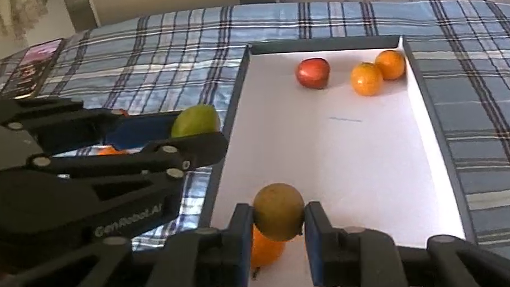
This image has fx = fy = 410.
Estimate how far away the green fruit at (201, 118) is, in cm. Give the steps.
True size ≈ 2.6 cm
Edge pixels: (174, 123), (218, 116)
Size in pixels = √((218 − 174)² + (123 − 116)²) = 45 px
Distance = focal length × true size / size in pixels = 410 × 2.6 / 45 = 23.7 cm
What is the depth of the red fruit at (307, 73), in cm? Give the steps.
True size ≈ 3.5 cm
Edge pixels: (295, 73), (329, 73)
Size in pixels = 329 − 295 = 34 px
Distance = focal length × true size / size in pixels = 410 × 3.5 / 34 = 42.2 cm
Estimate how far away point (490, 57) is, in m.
0.444
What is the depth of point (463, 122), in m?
0.366
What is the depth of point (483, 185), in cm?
30.3
